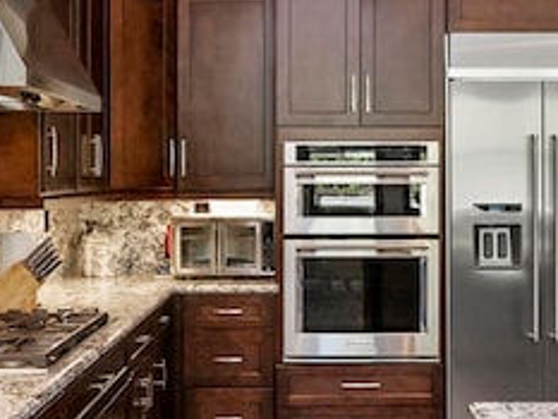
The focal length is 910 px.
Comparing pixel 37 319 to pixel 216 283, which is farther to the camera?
pixel 216 283

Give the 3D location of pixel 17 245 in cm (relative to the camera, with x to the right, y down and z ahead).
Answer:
(-105, 14, 371)

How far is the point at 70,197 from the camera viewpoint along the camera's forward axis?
12.0 feet

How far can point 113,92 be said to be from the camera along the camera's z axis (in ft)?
14.2

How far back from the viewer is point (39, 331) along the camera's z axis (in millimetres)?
2850

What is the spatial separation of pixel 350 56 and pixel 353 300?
1.20m

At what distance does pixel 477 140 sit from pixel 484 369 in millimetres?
1113

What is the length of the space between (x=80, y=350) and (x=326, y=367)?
1923 millimetres

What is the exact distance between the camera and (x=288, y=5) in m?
4.43

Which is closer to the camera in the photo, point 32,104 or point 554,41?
point 32,104

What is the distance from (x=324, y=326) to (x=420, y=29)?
1.53 m

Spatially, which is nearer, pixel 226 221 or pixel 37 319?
pixel 37 319

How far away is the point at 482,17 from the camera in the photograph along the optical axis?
437 cm

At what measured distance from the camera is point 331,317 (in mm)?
4431

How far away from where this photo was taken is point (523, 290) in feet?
14.2

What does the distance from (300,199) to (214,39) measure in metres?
0.95

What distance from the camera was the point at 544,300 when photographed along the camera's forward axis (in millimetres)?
4325

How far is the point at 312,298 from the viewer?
4.43m

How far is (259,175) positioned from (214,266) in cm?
53

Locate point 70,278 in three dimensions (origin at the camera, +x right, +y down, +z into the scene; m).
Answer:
(-1.06, 0.35, 4.67)

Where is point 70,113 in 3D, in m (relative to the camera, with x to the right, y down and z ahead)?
(-0.84, -0.39, 3.71)
